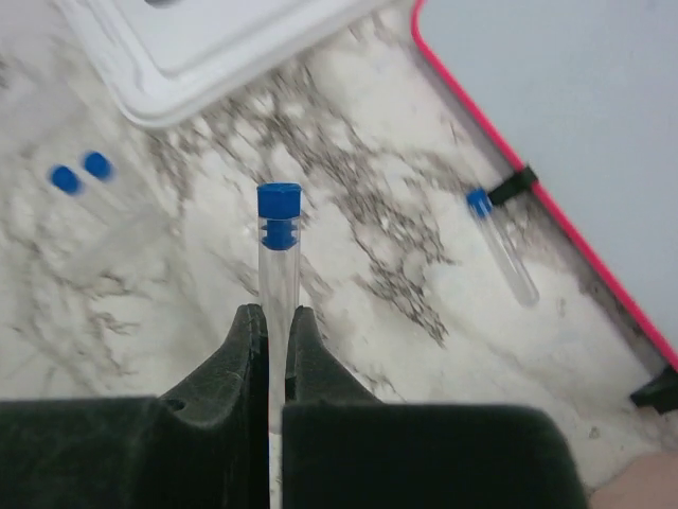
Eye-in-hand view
point 1,469 z distance from camera	29 mm
point 57,214 camera range	324 mm
point 393,56 range from camera	364 mm
